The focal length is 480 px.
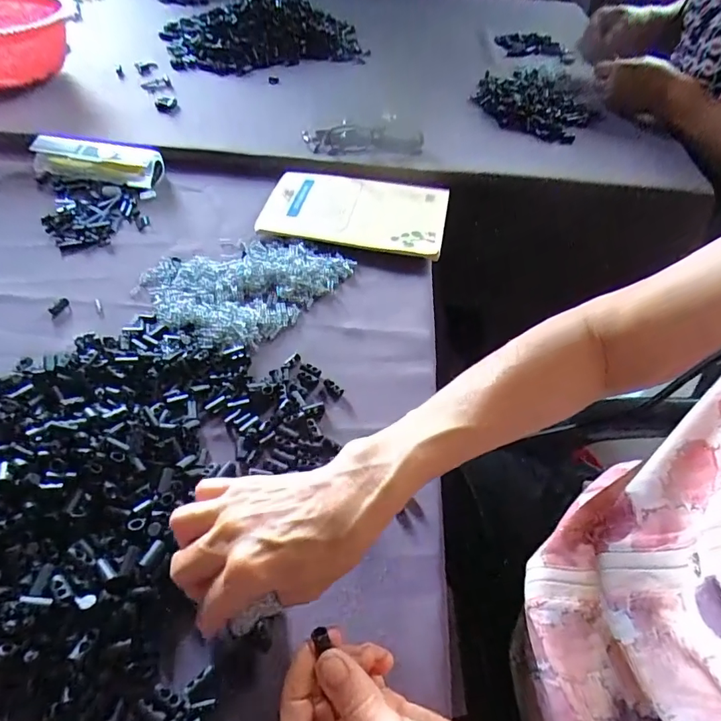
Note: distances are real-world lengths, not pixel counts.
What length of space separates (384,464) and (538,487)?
24.8cm

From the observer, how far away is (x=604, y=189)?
2.164 feet

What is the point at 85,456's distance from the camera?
1.101 feet

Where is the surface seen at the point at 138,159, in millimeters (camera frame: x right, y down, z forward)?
(-285, -258, 617)

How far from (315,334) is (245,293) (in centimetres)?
8.8

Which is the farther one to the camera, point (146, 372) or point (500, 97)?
point (500, 97)

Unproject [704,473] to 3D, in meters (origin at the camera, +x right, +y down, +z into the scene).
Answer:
(0.192, 0.063, 0.269)

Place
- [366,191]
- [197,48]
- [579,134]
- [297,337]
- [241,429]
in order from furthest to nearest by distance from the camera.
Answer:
[197,48], [579,134], [366,191], [297,337], [241,429]

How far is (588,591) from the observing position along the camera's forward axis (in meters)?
0.324

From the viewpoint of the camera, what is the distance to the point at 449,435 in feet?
0.967

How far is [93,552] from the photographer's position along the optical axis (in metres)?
0.302

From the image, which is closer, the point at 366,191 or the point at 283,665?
the point at 283,665

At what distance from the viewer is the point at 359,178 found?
62.0cm

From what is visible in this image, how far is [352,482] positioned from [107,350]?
26.6 cm

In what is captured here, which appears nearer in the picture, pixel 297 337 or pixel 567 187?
pixel 297 337

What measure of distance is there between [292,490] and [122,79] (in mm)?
837

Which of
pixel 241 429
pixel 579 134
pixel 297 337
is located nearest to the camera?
pixel 241 429

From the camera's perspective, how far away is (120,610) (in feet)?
0.937

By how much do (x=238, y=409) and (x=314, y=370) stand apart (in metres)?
0.073

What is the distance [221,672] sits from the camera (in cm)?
27.8

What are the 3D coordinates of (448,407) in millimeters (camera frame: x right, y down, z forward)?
(57, 31, 314)

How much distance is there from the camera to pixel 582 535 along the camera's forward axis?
34.8cm

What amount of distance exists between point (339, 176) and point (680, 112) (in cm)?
50.7
